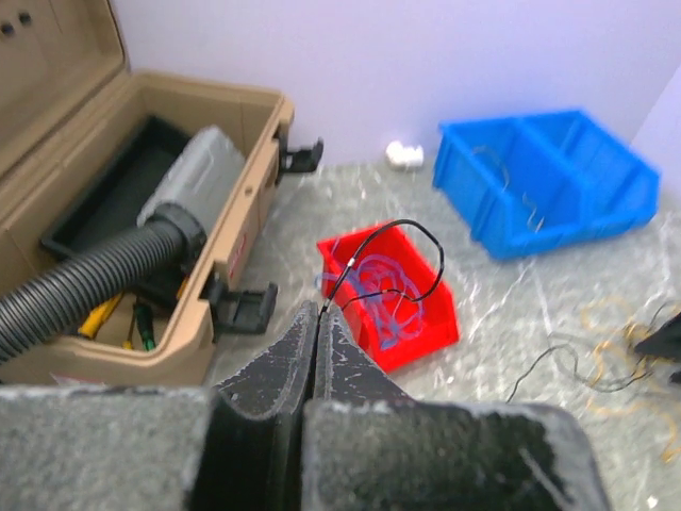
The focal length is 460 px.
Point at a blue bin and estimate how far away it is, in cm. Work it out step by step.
Position in the image: (548, 186)
Edge pixels: (445, 193), (658, 173)
Apparent size = √((658 - 445)² + (193 - 173)²) = 214 px
Actual size ≈ 34.0 cm
Distance = focal length × actual size / apparent size = 460 × 34.0 / 214 = 73.1 cm
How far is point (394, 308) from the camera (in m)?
0.624
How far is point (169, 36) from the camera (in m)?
0.647
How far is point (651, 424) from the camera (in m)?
0.556
